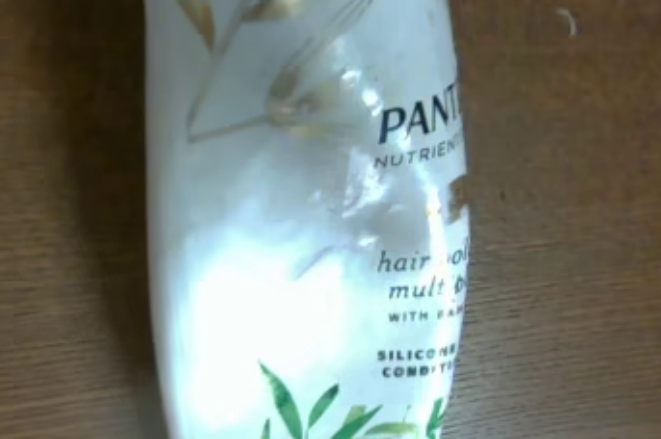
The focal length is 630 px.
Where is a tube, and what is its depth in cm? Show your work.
Pixel: (309, 218)
Endpoints: (150, 259), (466, 255)
Span in the image = √((466 − 150)² + (259 − 255)²) = 316 px
Real span ≈ 5.8 cm
Distance from the camera = focal length × real span / span in the image = 630 × 5.8 / 316 = 11.6 cm
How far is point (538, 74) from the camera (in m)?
0.155
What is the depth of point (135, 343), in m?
0.152
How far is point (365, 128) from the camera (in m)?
0.101
